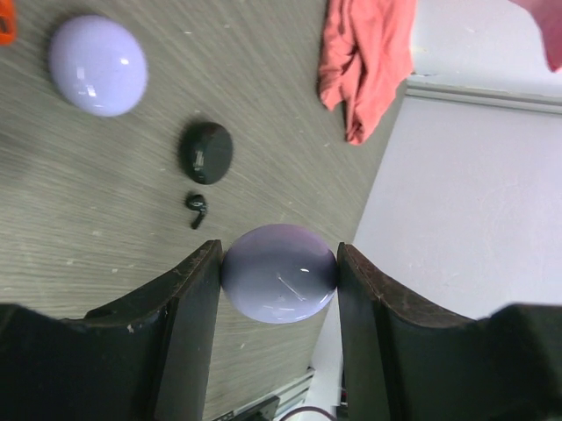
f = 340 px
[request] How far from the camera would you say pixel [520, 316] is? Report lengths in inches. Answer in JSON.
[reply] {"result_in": 1.6}
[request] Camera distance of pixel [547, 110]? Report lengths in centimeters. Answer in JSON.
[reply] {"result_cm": 72.0}
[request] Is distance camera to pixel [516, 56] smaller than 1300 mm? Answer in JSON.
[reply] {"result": true}
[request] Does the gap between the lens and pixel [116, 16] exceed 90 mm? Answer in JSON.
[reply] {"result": true}
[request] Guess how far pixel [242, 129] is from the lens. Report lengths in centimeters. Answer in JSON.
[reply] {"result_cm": 31.7}
